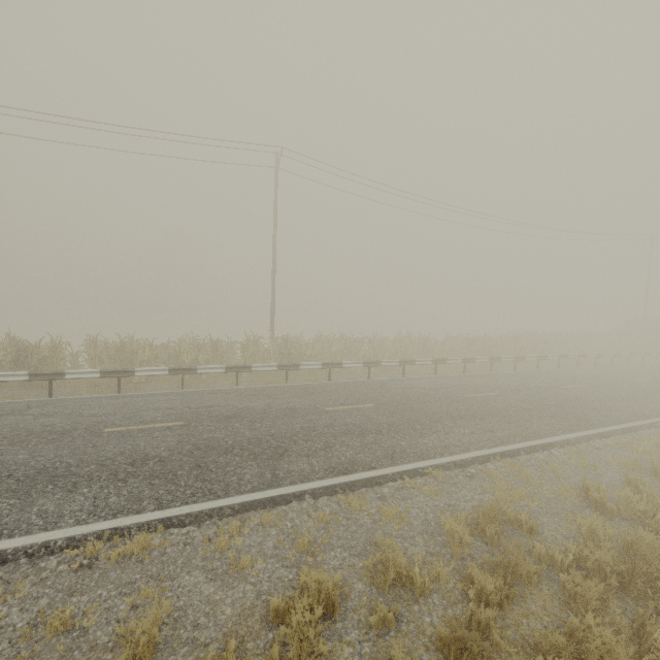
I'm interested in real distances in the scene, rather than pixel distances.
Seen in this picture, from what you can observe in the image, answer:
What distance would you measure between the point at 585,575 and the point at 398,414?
5.87 m

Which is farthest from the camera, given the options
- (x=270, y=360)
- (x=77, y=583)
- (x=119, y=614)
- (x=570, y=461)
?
(x=270, y=360)

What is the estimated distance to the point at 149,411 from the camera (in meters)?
9.43

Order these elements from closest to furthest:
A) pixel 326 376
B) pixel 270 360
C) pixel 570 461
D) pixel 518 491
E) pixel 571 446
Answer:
pixel 518 491 → pixel 570 461 → pixel 571 446 → pixel 326 376 → pixel 270 360

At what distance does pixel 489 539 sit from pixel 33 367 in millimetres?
15248

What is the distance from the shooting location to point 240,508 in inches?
223

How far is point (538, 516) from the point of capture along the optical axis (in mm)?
6023

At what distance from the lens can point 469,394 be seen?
13.0m

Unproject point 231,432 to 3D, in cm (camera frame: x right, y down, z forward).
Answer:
(-248, 258, 830)

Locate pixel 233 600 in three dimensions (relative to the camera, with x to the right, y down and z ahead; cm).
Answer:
(-118, 332, 405)

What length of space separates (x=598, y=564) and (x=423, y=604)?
2.53m

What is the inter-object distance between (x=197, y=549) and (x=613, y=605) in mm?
5595

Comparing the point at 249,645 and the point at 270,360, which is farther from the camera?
the point at 270,360

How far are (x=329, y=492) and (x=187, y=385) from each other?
914cm

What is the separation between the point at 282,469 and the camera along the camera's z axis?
6789mm

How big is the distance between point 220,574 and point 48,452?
507 centimetres

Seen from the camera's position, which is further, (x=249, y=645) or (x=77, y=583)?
(x=77, y=583)

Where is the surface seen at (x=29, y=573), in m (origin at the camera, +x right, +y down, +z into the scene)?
(-3.88, 3.15, 4.26)

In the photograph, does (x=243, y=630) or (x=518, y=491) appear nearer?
(x=243, y=630)

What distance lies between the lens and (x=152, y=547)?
4.81m
